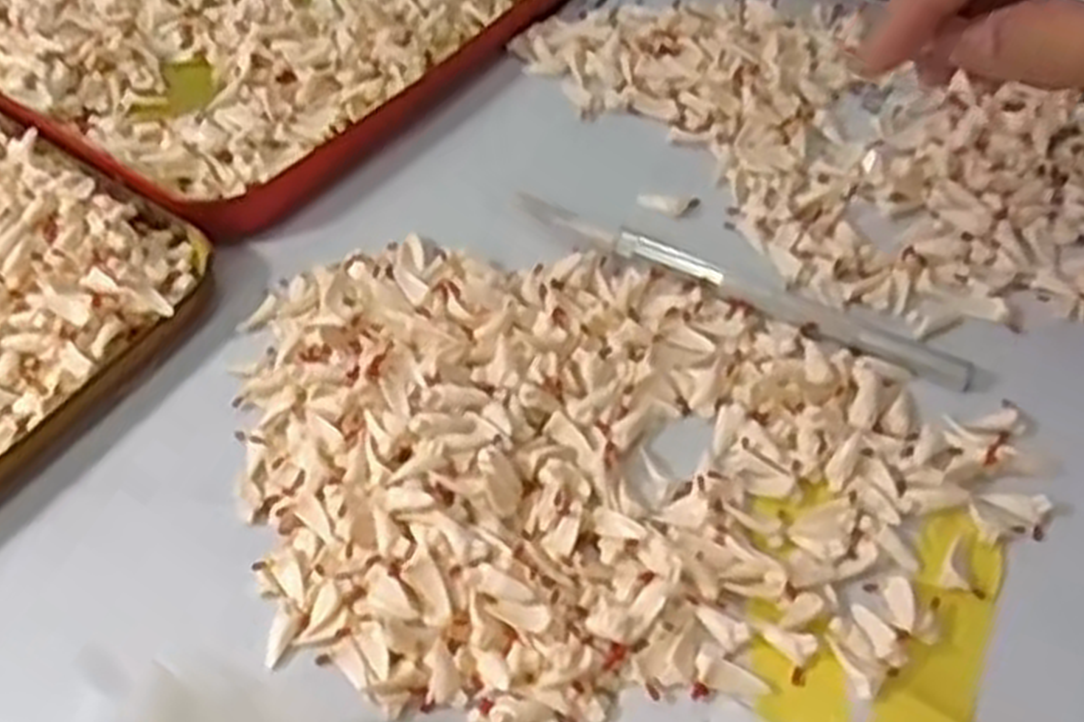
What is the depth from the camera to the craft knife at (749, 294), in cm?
31.9
